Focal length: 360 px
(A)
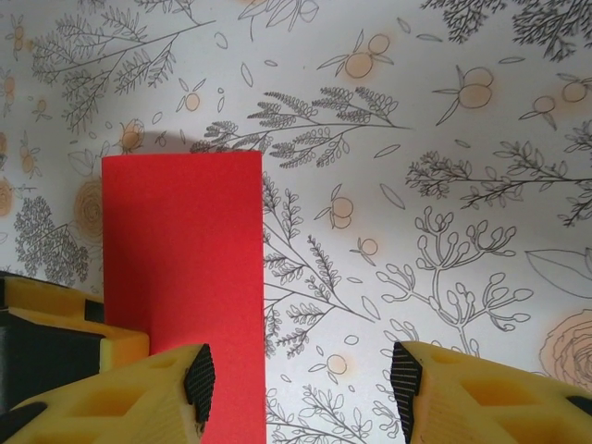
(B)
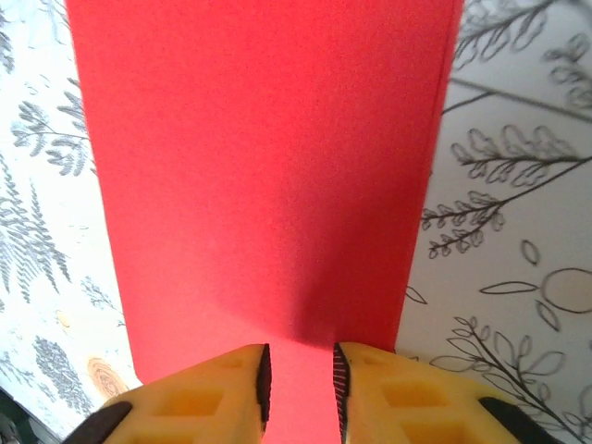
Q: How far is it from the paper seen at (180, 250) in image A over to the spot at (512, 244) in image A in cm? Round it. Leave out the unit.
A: 15
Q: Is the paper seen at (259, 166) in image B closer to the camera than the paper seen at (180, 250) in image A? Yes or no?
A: Yes
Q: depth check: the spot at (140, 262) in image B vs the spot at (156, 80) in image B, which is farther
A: spot at (140, 262) in image B
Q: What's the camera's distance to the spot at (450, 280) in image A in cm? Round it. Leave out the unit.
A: 14
